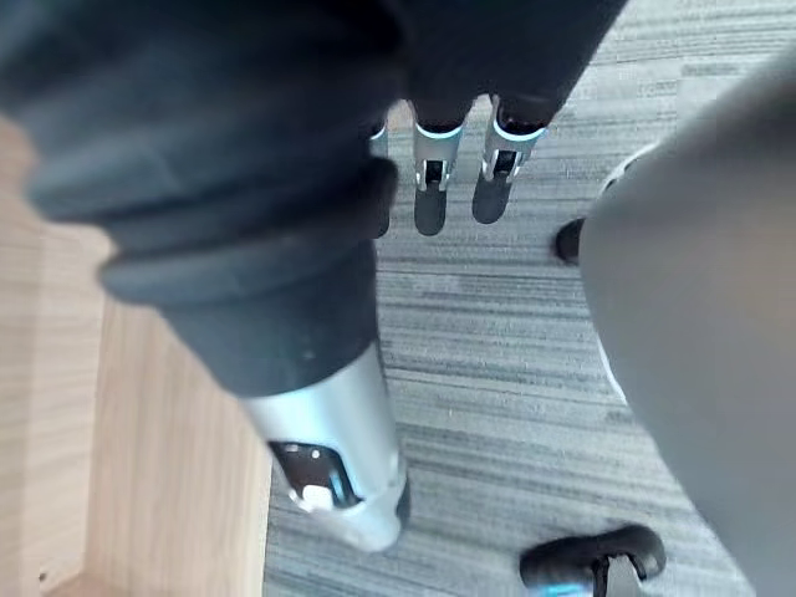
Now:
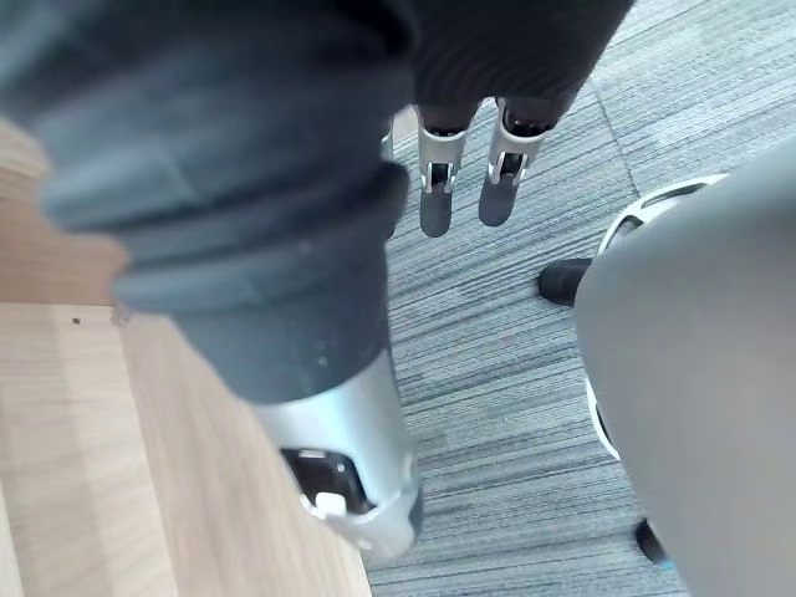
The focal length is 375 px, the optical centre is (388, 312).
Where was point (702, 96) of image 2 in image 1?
hidden
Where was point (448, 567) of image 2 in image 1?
hidden
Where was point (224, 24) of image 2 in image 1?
on the gripper
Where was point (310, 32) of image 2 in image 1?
on the gripper
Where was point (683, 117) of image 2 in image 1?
hidden
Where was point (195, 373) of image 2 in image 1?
hidden
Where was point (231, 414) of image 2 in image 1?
hidden
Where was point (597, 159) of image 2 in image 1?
hidden
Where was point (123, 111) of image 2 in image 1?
on the gripper
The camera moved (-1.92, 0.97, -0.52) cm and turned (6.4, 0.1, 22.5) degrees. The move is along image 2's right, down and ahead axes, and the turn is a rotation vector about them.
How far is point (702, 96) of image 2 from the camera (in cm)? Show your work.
Match in image 1: hidden, so can't triangulate
Estimated depth ≈ 49.6 cm
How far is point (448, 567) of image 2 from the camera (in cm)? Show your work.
Match in image 1: hidden, so can't triangulate
Estimated depth ≈ 60.0 cm
